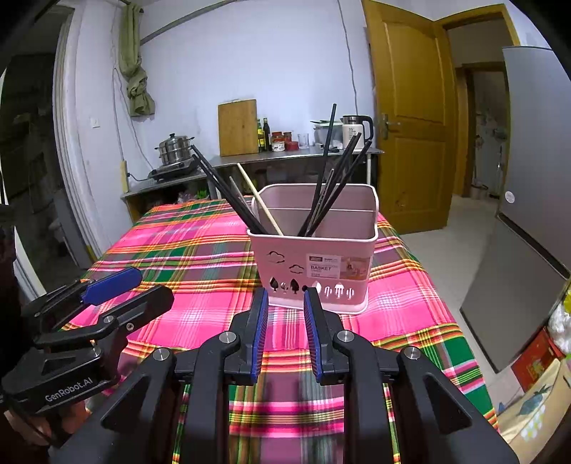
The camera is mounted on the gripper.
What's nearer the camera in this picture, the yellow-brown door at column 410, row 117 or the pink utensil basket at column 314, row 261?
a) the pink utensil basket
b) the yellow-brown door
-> a)
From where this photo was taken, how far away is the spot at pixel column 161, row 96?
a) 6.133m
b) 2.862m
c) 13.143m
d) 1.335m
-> d)
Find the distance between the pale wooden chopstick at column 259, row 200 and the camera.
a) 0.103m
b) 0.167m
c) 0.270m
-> c)
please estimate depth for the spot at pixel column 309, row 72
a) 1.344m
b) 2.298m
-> a)
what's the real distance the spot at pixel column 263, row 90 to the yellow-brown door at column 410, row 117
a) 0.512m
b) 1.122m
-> b)
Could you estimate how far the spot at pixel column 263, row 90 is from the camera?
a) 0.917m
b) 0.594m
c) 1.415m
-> c)
